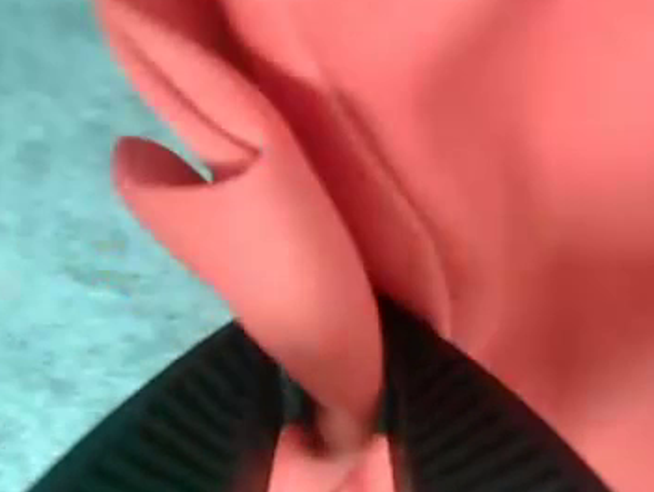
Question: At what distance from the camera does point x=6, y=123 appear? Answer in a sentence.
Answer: The camera is 5.0 inches from point x=6, y=123.

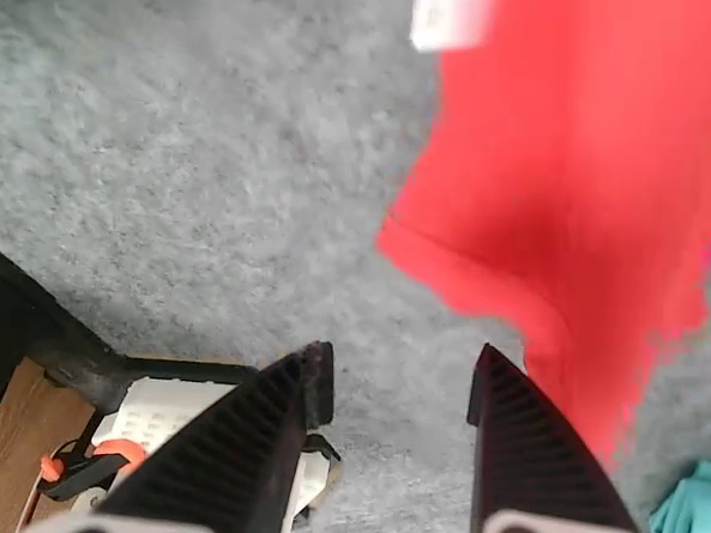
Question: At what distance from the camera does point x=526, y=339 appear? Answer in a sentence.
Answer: The camera is 7.9 inches from point x=526, y=339.

